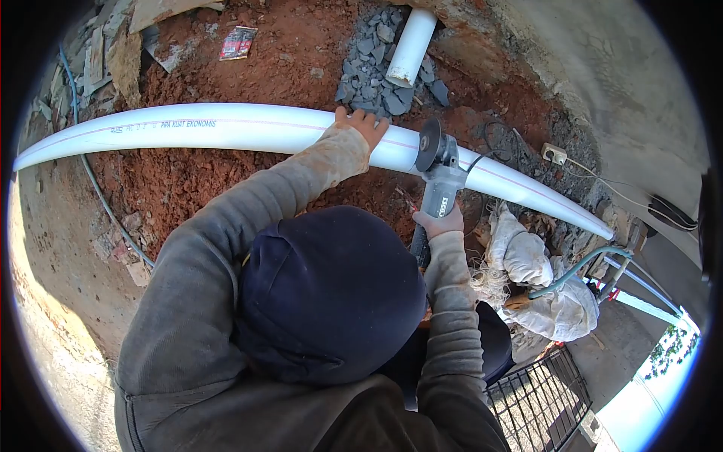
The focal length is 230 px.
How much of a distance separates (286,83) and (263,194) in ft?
1.31

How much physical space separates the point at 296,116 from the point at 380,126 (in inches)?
5.68

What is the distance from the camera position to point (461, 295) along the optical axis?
0.34 m

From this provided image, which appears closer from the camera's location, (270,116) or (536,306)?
(270,116)

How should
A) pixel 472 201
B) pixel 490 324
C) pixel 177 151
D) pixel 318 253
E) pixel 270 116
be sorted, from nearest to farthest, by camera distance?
pixel 318 253 → pixel 270 116 → pixel 490 324 → pixel 177 151 → pixel 472 201

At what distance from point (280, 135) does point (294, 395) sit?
0.36 metres

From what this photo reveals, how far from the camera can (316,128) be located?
0.35 m

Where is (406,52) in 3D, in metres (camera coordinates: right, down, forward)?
(0.122, -0.507, 0.524)

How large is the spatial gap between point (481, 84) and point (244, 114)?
881 millimetres

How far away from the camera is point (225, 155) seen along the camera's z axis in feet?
1.43

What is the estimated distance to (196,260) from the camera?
165 millimetres

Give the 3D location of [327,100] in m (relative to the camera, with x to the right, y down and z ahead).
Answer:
(-0.100, -0.347, 0.563)

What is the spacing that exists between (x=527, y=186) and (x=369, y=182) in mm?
465

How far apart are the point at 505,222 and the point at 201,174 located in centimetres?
79.7

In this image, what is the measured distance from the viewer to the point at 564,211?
65.8 centimetres

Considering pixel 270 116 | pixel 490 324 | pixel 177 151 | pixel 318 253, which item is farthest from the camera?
pixel 177 151

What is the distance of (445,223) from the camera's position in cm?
38.1

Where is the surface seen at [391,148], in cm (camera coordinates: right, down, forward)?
(5.0, -14.4, 40.6)

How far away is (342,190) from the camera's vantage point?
2.054 feet

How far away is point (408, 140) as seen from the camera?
0.41 m

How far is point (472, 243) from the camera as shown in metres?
0.71

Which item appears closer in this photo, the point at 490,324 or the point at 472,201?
the point at 490,324

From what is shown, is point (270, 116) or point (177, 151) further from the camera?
point (177, 151)
